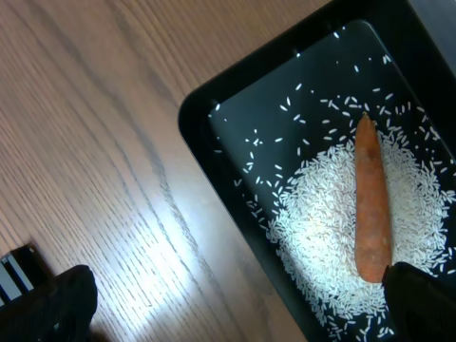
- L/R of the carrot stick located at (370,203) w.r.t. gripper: right
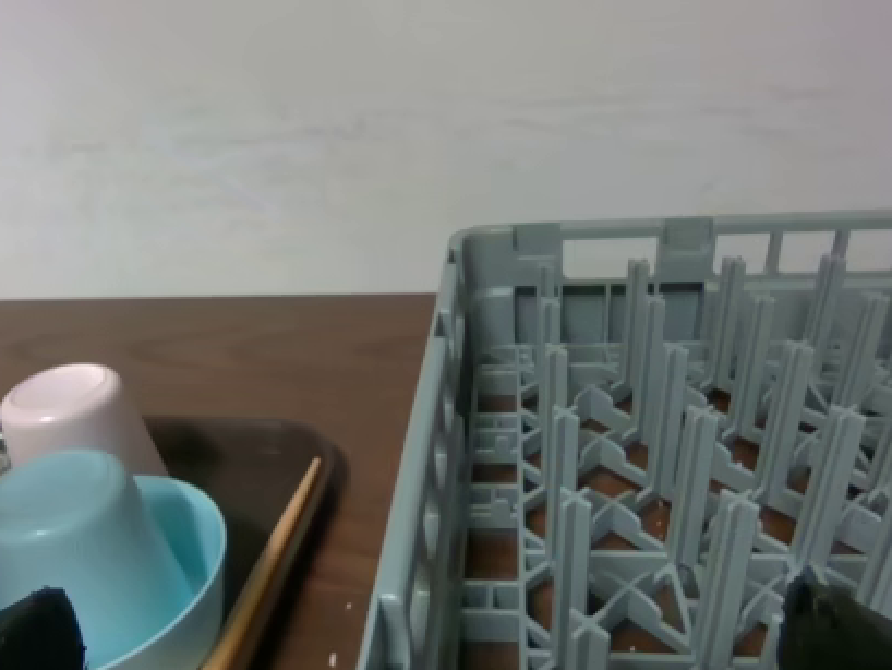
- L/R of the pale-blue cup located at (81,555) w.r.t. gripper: left
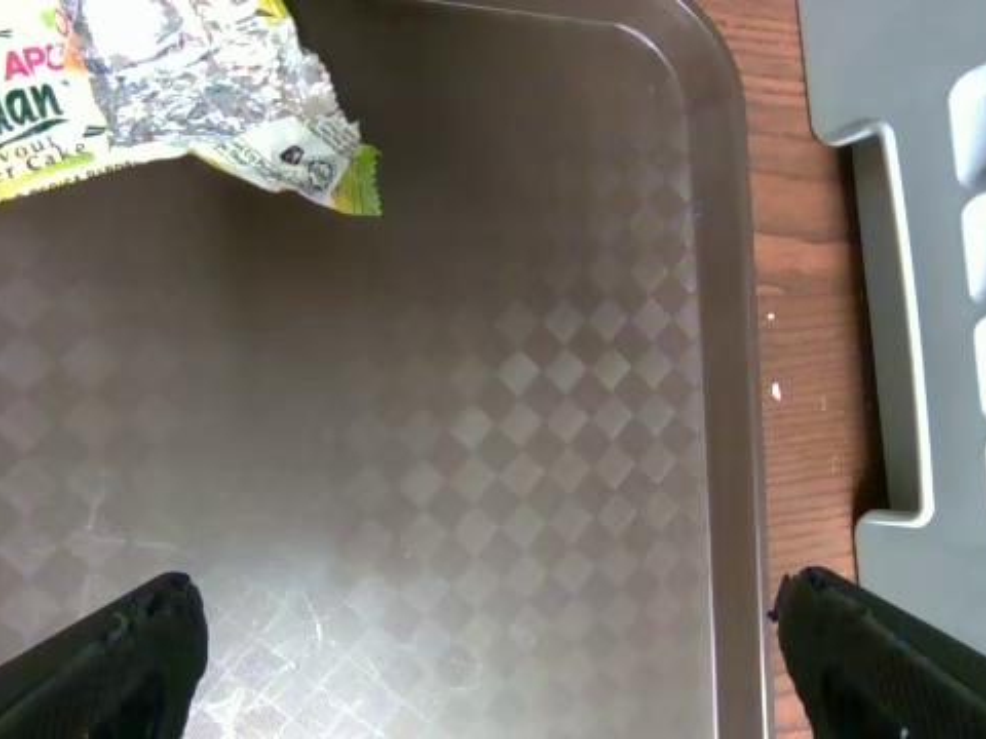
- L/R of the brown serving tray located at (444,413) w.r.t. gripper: left
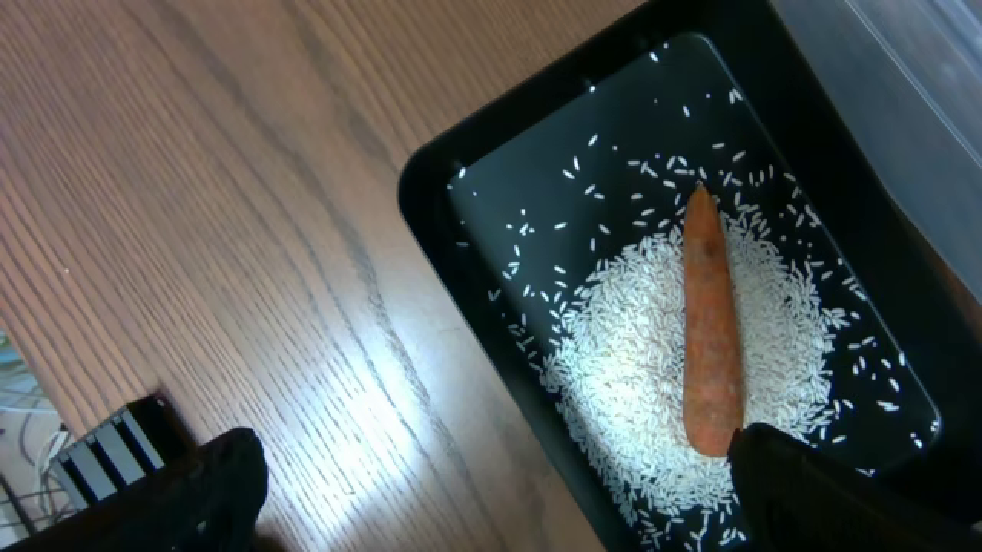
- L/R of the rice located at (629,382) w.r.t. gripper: right
